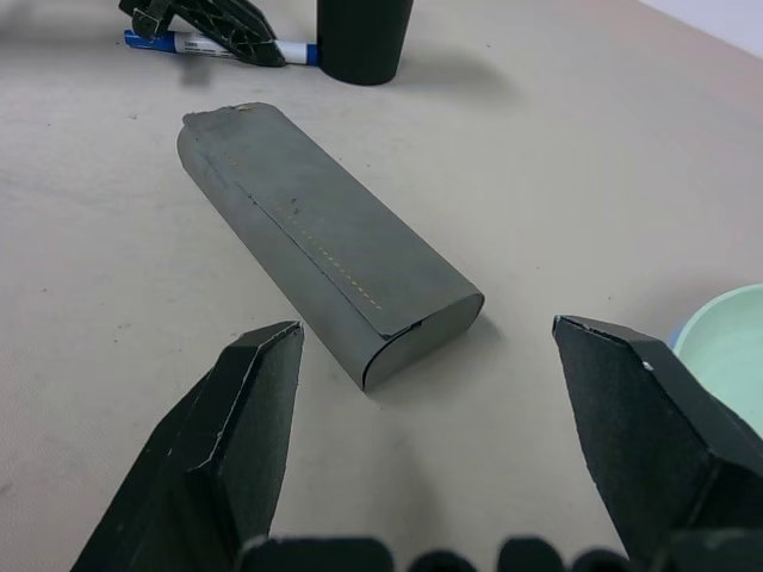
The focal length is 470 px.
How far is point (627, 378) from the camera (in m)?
0.075
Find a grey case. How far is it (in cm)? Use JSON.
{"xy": [372, 288], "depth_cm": 14.8}
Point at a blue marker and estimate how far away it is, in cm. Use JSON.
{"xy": [175, 42], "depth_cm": 28.7}
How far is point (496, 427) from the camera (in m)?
0.159
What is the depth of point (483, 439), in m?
0.155
